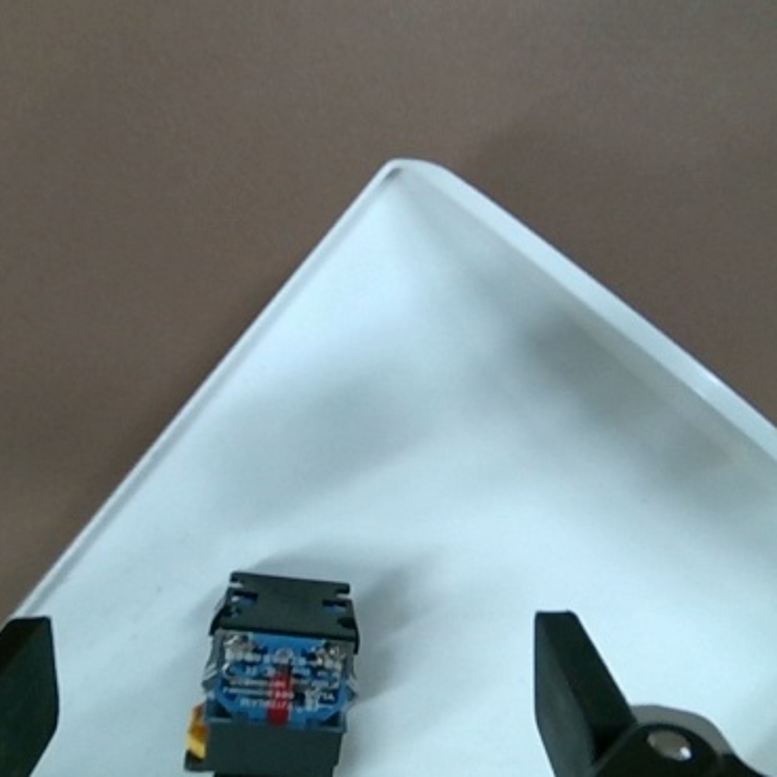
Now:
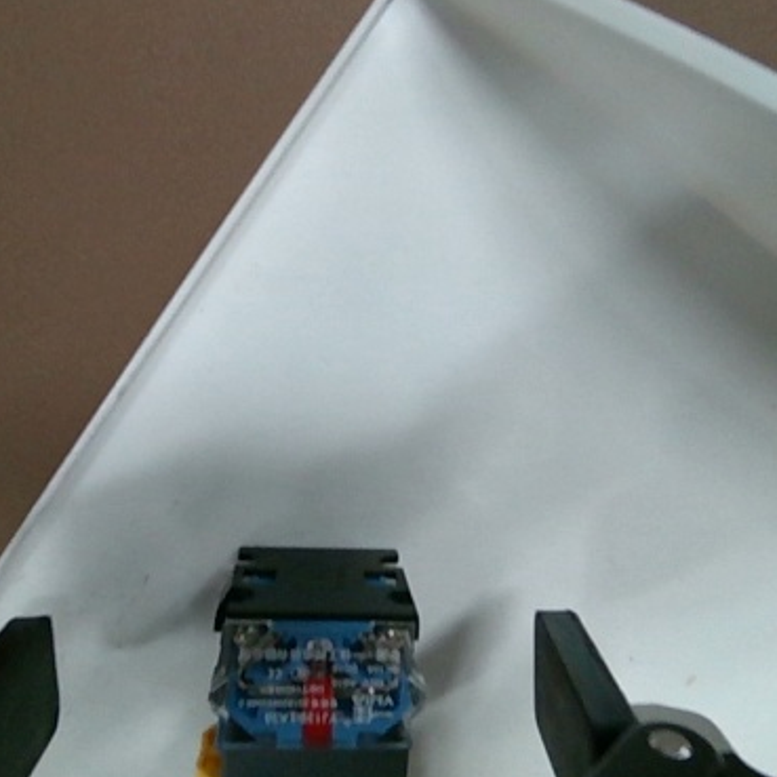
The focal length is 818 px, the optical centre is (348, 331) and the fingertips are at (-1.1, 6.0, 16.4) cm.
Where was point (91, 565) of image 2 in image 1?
[119, 576]
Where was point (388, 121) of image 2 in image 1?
[368, 266]
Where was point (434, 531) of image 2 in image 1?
[376, 570]
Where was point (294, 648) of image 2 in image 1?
[266, 653]
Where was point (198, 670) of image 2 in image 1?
[194, 661]
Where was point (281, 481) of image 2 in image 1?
[266, 523]
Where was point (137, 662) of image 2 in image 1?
[147, 651]
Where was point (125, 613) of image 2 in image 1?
[140, 614]
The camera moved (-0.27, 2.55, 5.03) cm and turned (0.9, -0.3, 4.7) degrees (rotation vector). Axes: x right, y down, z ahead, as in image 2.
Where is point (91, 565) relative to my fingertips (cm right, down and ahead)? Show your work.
Match in image 1: (119, 576)
Lens distortion: small
Without the rotation = (119, 576) rotated by (-0.9, 0.3, -4.7) degrees = (144, 608)
Parallax in x = 144 − 91 = 53 px
Pixels from centre = 144 − 348 = -204 px
Depth = (focal length × move right − pixels from centre × move ahead) ÷ parallax = (818 × (-0.27) − (-204) × 5.03) ÷ 53 = (-220.86 − (-1026.12)) ÷ 53 = 805.26 ÷ 53 = 15.2 cm
Right of the camera = (x − centre x) × depth ÷ focal length = (91 − 348) × 15.2 ÷ 818 = -4.8 cm
Down from the camera = (y − centre y) × depth ÷ focal length = (565 − 331) × 15.2 ÷ 818 = 4.3 cm
Offset = (right, down, depth) − fingertips = (-4.8, 4.3, 15.2) − (-1.1, 6.0, 16.4) = (-3.7, -1.7, -1.2) cm
Between the fingers? maybe
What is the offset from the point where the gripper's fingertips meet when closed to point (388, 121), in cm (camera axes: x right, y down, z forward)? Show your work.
Match in image 1: (368, 266)
Lens distortion: small
Without the rotation = (368, 266) rotated by (-0.9, 0.3, -4.7) degrees = (367, 277)
Parallax in y = 277 − 121 = 156 px
Pixels from centre = 277 − 331 = -54 px
Depth = (focal length × move down − pixels from centre × move ahead) ÷ parallax = (818 × 2.55 − (-54) × 5.03) ÷ 156 = (2085.9 − (-271.62)) ÷ 156 = 2357.52 ÷ 156 = 15.1 cm
Right of the camera = (x − centre x) × depth ÷ focal length = (388 − 348) × 15.1 ÷ 818 = 0.7 cm
Down from the camera = (y − centre y) × depth ÷ focal length = (121 − 331) × 15.1 ÷ 818 = -3.9 cm
Offset = (right, down, depth) − fingertips = (0.7, -3.9, 15.1) − (-1.1, 6.0, 16.4) = (1.8, -9.9, -1.3) cm
Between the fingers? no
